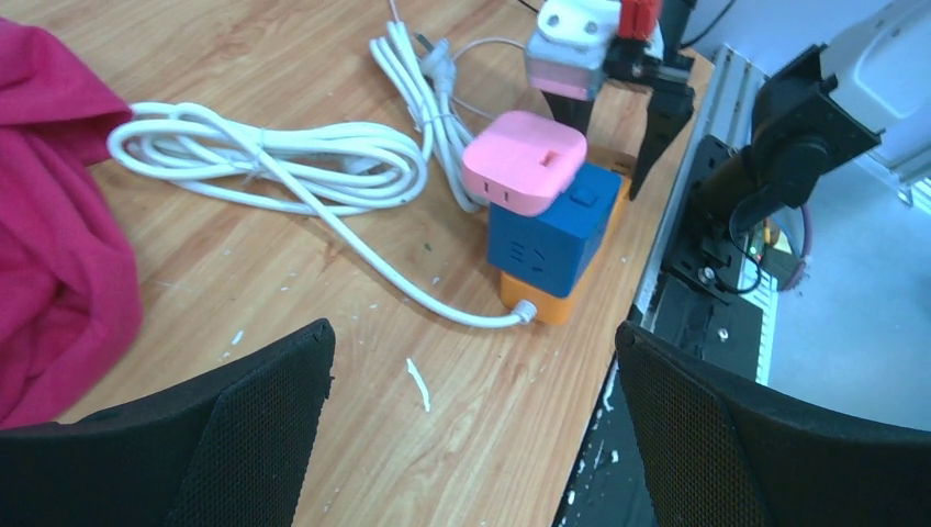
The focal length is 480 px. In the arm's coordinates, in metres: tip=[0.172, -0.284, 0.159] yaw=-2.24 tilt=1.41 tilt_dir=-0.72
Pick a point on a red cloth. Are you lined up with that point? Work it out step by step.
Red cloth: at (69, 286)
Where the gripper would land if lowered vertically: (392, 424)
Gap right in the image ≈ -0.170 m
Gap up in the image ≈ 0.045 m
Image right, in the arm's axes = (cos(yaw), sin(yaw)) = (cos(-2.24), sin(-2.24)) = (-0.620, -0.784)
Image up, in the arm's axes = (-sin(yaw), cos(yaw)) = (0.784, -0.620)
Move = gap right · image right + gap up · image up = -0.170 · (-0.620, -0.784) + 0.045 · (0.784, -0.620) = (0.141, 0.105) m
New position = tip + move = (0.172, -0.284) + (0.141, 0.105) = (0.313, -0.179) m
Length of the move = √(0.141² + 0.105²) = 0.176 m
Lined up (within 0.02 m)? 0.176 ≥ 0.02, so no
